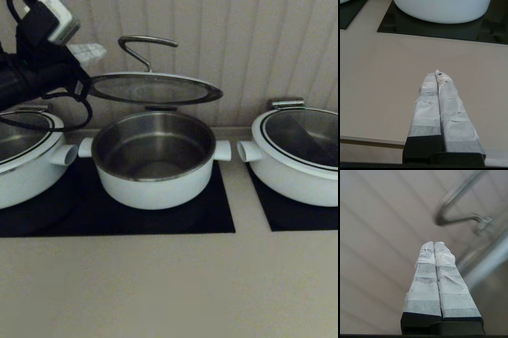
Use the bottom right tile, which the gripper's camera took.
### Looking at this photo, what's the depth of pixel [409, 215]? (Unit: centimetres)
It's roughly 41.0 centimeters from the lens.

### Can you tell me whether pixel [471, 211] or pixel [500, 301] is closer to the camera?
Pixel [500, 301] is closer.

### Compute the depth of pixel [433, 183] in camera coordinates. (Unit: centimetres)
Maybe 41.1 centimeters.

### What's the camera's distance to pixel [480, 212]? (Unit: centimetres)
50.2 centimeters or so.

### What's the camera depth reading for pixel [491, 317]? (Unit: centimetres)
38.1 centimeters.

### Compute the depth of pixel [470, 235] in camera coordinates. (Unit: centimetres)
Maybe 51.3 centimeters.

